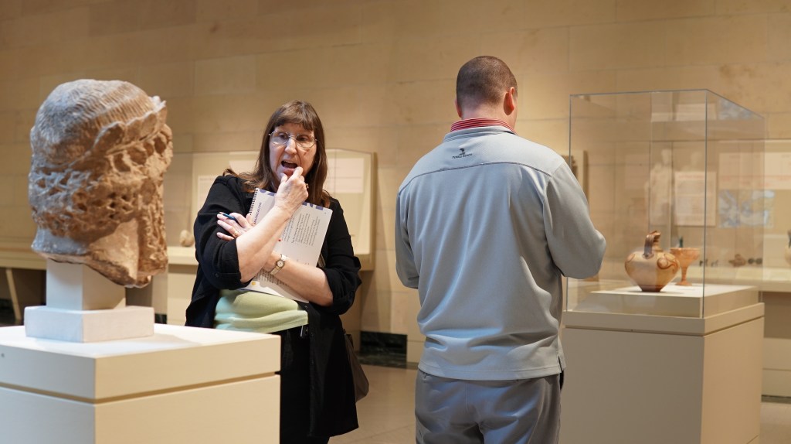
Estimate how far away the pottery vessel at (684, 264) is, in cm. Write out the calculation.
Edge pixels: (685, 247), (685, 285)
True size ≈ 18.8 cm
Size in the image = 285 - 247 = 38 px
Focal length ≈ 880 px
Depth = focal length * true size / size in the image = 880 * 18.8 / 38 = 435.4 cm
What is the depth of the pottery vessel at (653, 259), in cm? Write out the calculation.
Edge pixels: (624, 268), (660, 234)
True size ≈ 24.1 cm
Size in the image = sqrt((660 - 624)^2 + (268 - 234)^2) = 50 px
Depth = focal length * true size / size in the image = 880 * 24.1 / 50 = 424.2 cm
